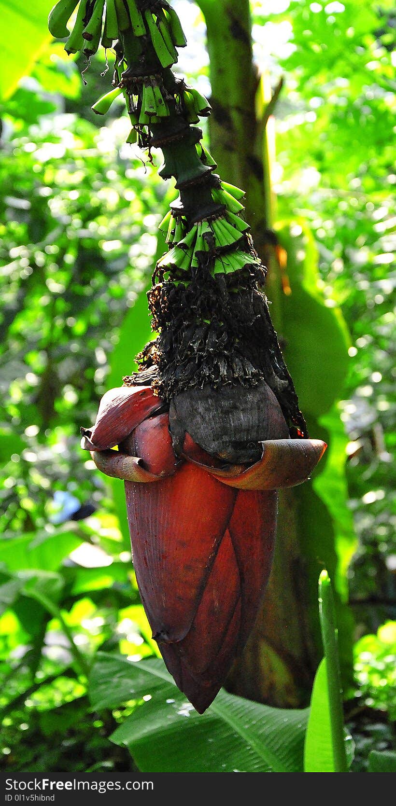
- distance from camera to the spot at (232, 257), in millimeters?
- Close to 771 mm.
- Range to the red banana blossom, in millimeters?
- Its depth is about 752 mm.
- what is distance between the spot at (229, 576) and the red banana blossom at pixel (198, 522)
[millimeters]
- Roughly 52 mm.
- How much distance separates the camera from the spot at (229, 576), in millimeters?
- 768 mm.
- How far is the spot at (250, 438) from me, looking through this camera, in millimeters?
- Close to 740 mm.
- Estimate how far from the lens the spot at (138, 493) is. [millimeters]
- I'd estimate 784 mm.
